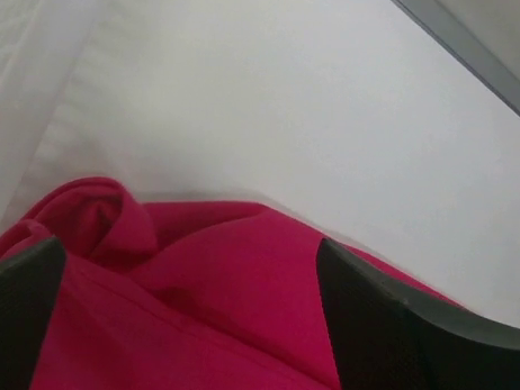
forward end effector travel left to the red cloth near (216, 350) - 0.012 meters.
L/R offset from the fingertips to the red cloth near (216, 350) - Right by 0.013 meters.
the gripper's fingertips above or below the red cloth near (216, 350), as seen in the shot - Above.
